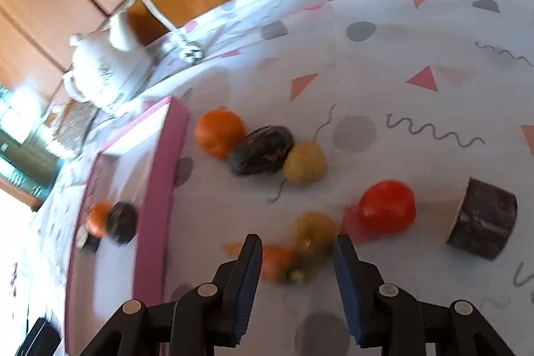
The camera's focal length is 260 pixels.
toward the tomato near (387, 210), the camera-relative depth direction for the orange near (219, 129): closer
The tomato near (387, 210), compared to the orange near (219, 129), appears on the right side in the image.
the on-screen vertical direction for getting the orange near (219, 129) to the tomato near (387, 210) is down
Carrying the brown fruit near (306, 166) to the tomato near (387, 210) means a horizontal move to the right in the frame.
